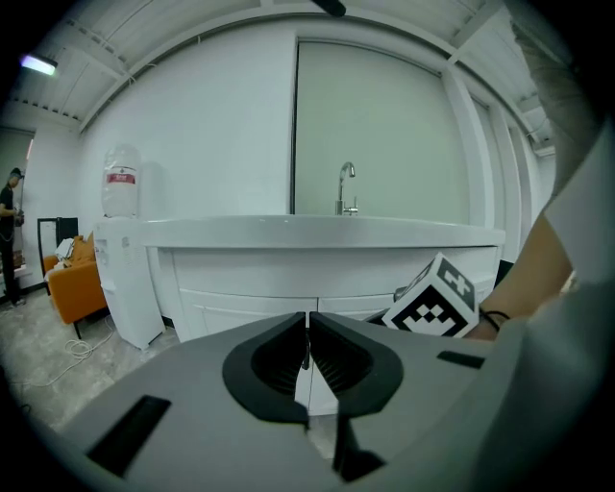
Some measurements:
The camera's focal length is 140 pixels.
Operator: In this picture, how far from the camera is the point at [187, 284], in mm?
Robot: Depth: 246 millimeters.
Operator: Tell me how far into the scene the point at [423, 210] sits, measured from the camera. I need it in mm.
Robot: Somewhere near 874 millimeters.
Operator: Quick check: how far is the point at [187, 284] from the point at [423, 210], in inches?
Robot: My estimate is 51.1 inches.
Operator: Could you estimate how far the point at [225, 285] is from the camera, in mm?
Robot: The depth is 249 millimeters.
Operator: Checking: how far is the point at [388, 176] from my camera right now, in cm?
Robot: The depth is 84.2 centimeters.
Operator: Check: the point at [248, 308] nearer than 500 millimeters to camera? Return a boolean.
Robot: true
